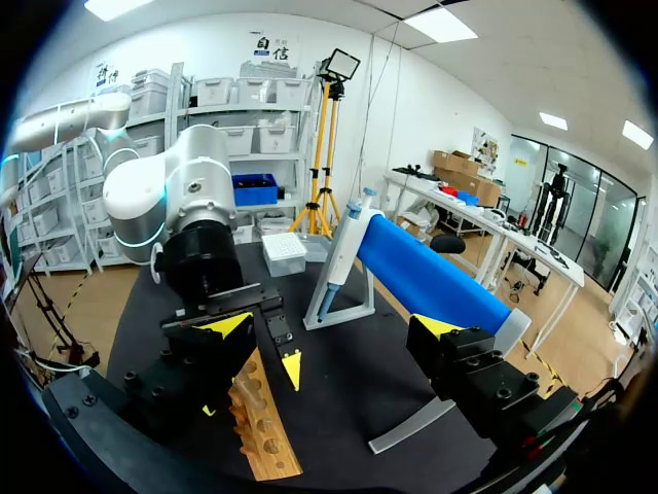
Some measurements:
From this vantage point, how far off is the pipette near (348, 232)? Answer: 0.29 metres
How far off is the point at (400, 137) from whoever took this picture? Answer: 2.62 metres
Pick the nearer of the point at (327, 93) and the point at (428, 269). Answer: the point at (428, 269)
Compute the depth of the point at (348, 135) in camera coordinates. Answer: 2.33 metres
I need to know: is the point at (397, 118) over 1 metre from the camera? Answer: yes
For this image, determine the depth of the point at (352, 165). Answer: 2.53 metres
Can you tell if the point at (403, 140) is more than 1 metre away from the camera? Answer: yes
